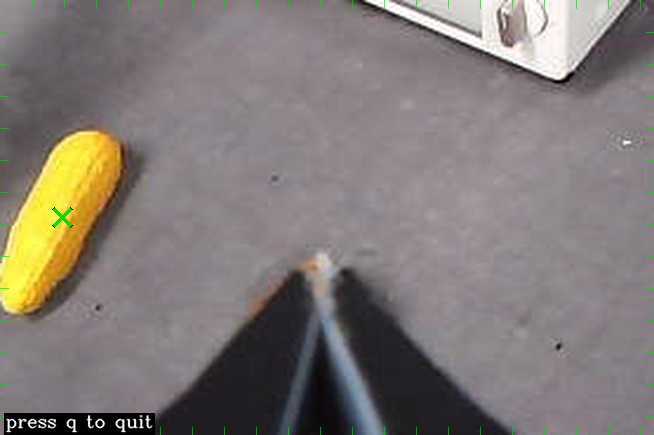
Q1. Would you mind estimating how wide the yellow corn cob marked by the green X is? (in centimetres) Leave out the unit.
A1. 4.7

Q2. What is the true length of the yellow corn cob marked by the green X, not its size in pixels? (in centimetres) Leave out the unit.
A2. 13.0

